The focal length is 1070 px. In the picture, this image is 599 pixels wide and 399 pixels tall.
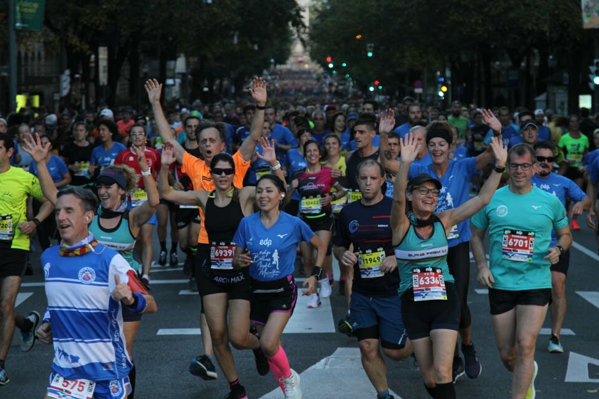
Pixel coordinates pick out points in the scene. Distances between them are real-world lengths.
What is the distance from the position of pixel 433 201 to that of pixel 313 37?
2331 inches

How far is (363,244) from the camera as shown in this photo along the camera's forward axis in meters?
7.72

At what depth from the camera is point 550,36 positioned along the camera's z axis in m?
40.4

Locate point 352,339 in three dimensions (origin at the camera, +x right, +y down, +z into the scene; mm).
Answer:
(505, 1337, 10158)

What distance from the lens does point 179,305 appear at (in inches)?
475

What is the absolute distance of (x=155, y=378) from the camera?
8.66 metres

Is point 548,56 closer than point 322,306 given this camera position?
No

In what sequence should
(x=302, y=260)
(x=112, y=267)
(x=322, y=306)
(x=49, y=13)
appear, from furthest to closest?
(x=49, y=13) → (x=302, y=260) → (x=322, y=306) → (x=112, y=267)

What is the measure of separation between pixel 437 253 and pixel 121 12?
32.6 meters

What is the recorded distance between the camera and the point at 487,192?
23.7ft

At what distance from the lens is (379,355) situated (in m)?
7.40

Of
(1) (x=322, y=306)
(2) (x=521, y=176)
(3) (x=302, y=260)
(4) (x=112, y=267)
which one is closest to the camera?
(4) (x=112, y=267)

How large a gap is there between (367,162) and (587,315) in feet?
15.3

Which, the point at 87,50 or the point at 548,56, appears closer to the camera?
the point at 87,50

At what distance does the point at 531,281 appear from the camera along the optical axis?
7263 millimetres

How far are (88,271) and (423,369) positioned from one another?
245 cm

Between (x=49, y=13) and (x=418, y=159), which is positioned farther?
(x=49, y=13)

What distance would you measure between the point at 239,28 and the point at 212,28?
4.99 metres

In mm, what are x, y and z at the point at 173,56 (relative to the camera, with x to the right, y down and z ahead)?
(-6167, -7019, 52407)

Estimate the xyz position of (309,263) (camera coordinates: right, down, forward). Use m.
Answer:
(0.12, 0.73, 12.13)

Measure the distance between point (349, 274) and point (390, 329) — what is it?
10.0 feet

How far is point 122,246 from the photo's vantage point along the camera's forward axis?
7.73 m

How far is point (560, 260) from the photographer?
31.2 feet
